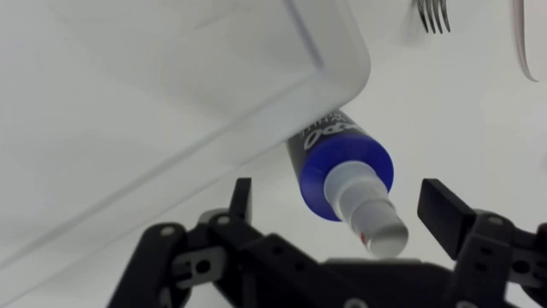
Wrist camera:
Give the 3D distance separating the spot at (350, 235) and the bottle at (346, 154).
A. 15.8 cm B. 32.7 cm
A
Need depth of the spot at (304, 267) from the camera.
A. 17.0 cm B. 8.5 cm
B
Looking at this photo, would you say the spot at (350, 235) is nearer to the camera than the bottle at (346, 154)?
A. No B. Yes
A
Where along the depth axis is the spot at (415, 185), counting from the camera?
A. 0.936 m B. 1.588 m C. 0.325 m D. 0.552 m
C
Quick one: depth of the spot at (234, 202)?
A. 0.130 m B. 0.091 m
A
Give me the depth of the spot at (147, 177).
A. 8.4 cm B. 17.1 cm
B
